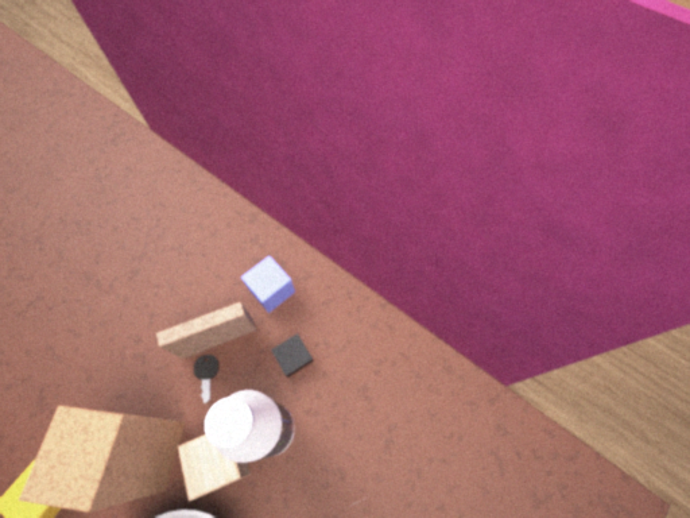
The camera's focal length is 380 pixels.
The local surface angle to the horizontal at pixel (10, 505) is 0°.
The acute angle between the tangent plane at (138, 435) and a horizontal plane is 90°.
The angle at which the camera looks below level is 65°.
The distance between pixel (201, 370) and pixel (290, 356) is 10.0 cm.
